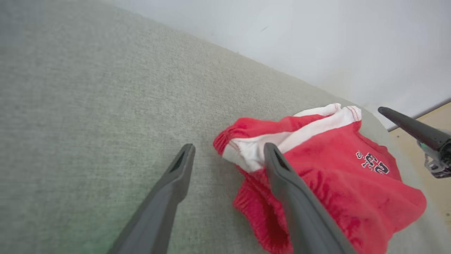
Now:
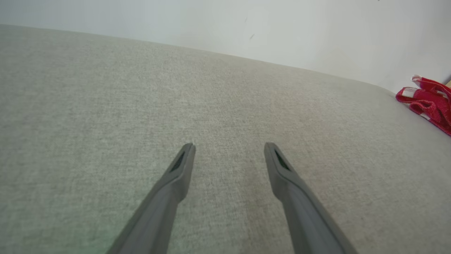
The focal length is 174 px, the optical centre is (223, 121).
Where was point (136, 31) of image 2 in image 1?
out of view
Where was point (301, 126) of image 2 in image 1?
hidden
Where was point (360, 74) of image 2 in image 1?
[359, 92]
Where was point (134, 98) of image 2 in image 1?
[128, 156]
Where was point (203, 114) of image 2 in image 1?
[211, 185]
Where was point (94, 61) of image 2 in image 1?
[77, 72]
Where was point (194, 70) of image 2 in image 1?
[205, 98]
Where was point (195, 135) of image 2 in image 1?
[200, 225]
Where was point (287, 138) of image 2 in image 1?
hidden
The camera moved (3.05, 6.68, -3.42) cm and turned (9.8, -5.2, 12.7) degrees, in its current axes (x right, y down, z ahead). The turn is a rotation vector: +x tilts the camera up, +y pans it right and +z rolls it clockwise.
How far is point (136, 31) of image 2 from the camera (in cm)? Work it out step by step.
Match in image 1: out of view, so can't triangulate
Depth by eye ≈ 41.8 cm
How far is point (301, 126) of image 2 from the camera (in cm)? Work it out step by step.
Match in image 1: hidden, so can't triangulate
Depth by eye ≈ 16.5 cm
